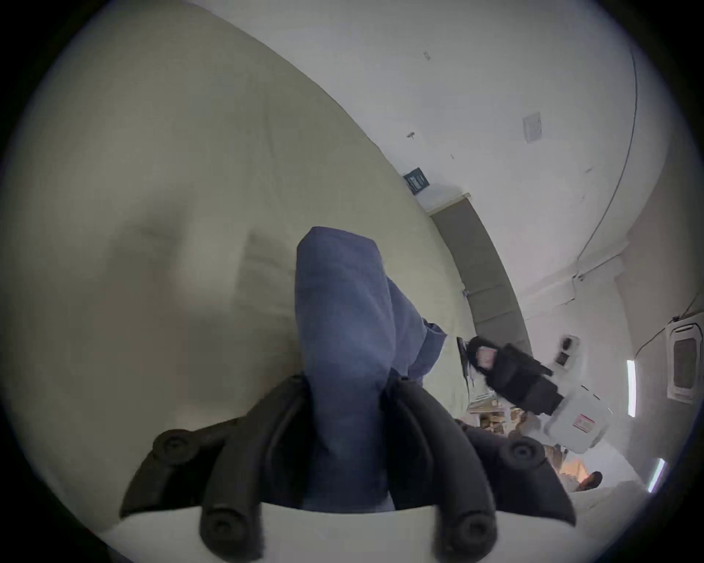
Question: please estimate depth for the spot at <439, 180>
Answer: 1.166 m

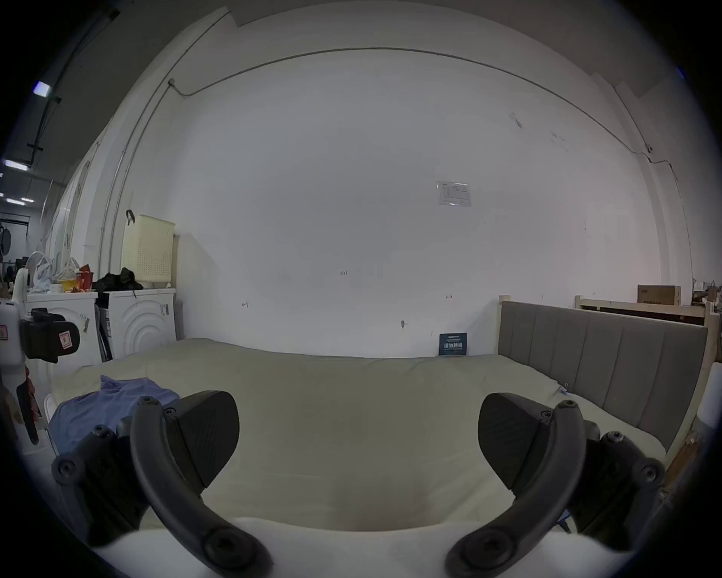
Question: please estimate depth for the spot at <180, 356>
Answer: 0.834 m

